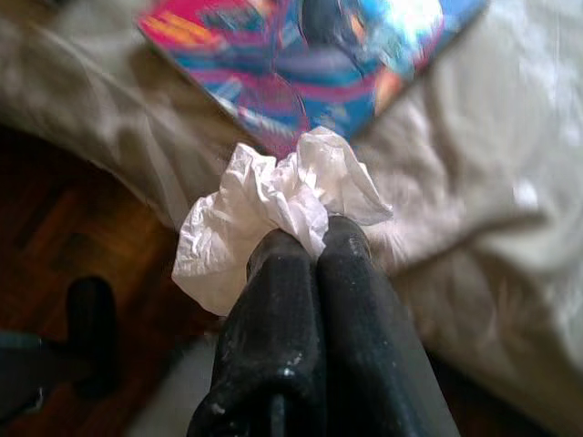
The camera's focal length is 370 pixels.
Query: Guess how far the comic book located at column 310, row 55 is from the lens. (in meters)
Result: Approx. 0.208 m
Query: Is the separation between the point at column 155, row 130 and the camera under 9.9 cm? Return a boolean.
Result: False
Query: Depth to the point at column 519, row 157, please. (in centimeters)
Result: Approx. 22.6 cm
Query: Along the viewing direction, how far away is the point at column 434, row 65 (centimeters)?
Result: Approx. 22.4 cm
